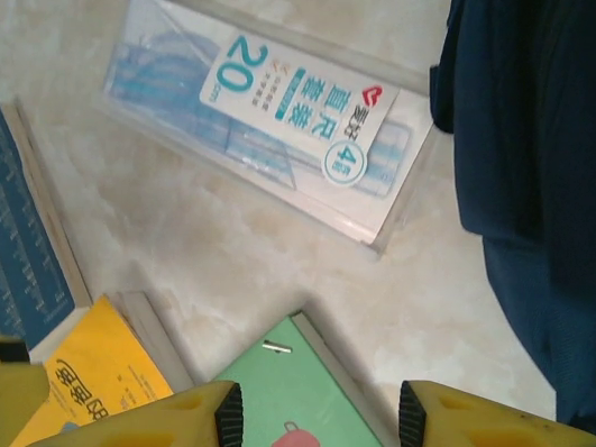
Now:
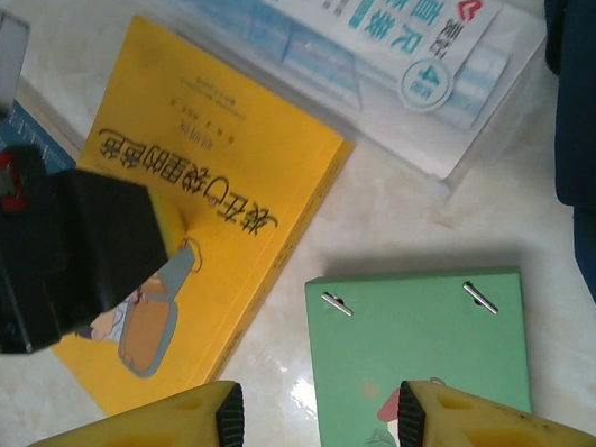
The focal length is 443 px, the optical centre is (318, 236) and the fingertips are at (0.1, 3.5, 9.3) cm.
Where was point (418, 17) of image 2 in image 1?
[331, 106]
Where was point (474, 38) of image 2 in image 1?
[379, 120]
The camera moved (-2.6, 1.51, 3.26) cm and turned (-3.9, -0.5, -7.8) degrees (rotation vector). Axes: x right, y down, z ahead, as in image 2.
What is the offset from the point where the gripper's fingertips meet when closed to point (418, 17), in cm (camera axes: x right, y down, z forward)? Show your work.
Same point in image 1: (331, 106)
Lens distortion: small
With the camera's turn undone = (331, 106) rotated by (3.9, 0.5, 7.8) degrees = (355, 76)
Parallax in x = 355 - 418 = -63 px
Pixels from centre = 355 - 318 = 37 px
Depth = (focal length × move right - pixels from centre × move ahead) / parallax = (443 × (-2.6) - 37 × 3.26) / (-63) = (-1151.8 - 120.62) / (-63) = -1272.42 / (-63) = 20.2 cm
Right of the camera = (x - centre x) × depth / focal length = (418 - 318) × 20.2 / 443 = 4.6 cm
Down from the camera = (y - centre y) × depth / focal length = (17 - 236) × 20.2 / 443 = -10.0 cm
From the fingertips = (right, down, depth) - fingertips = (4.6, -10.0, 20.2) - (0.1, 3.5, 9.3) = (4.5, -13.5, 10.9) cm
Between the fingers? no
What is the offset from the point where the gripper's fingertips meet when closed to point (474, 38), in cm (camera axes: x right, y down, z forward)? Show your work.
Same point in image 1: (379, 120)
Lens distortion: small
With the camera's turn undone = (379, 120) rotated by (3.9, 0.5, 7.8) degrees = (402, 97)
Parallax in x = 402 - 474 = -72 px
Pixels from centre = 402 - 318 = 84 px
Depth = (focal length × move right - pixels from centre × move ahead) / parallax = (443 × (-2.6) - 84 × 3.26) / (-72) = (-1151.8 - 273.84) / (-72) = -1425.64 / (-72) = 19.8 cm
Right of the camera = (x - centre x) × depth / focal length = (474 - 318) × 19.8 / 443 = 7.0 cm
Down from the camera = (y - centre y) × depth / focal length = (38 - 236) × 19.8 / 443 = -8.8 cm
From the fingertips = (right, down, depth) - fingertips = (7.0, -8.8, 19.8) - (0.1, 3.5, 9.3) = (6.9, -12.3, 10.5) cm
Between the fingers? no
